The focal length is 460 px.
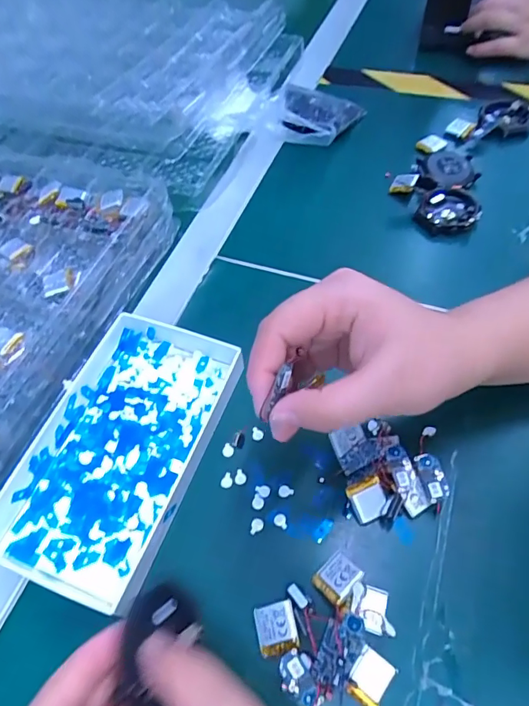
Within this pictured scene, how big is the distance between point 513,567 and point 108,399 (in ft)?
0.90

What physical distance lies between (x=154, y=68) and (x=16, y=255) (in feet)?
0.88

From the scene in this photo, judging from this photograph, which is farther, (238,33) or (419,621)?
(238,33)

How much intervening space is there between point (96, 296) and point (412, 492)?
26.8 centimetres

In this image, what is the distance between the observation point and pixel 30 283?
1.185ft

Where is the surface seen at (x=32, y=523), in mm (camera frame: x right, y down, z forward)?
(-146, 107, 288)

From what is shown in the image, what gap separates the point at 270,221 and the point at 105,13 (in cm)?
39.7

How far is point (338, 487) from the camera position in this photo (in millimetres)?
285

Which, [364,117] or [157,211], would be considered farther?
[364,117]

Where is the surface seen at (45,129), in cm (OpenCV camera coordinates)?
(-23.0, -23.4, 47.9)

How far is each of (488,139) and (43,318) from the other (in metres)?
0.44

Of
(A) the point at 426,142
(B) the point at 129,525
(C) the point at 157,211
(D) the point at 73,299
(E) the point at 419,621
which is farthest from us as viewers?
(A) the point at 426,142

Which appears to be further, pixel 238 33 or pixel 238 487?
pixel 238 33

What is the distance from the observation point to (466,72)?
537 millimetres

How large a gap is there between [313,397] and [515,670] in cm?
18.1

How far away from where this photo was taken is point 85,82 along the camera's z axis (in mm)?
482

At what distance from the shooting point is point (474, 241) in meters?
0.40

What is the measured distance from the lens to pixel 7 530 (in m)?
0.28

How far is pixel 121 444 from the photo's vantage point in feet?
1.01

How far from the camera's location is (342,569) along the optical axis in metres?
0.26

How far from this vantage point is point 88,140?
47.7 centimetres

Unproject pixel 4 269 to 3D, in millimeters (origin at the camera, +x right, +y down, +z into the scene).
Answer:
(-214, -69, 377)

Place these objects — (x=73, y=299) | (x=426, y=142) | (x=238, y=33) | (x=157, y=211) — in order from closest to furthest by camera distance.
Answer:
1. (x=73, y=299)
2. (x=157, y=211)
3. (x=426, y=142)
4. (x=238, y=33)
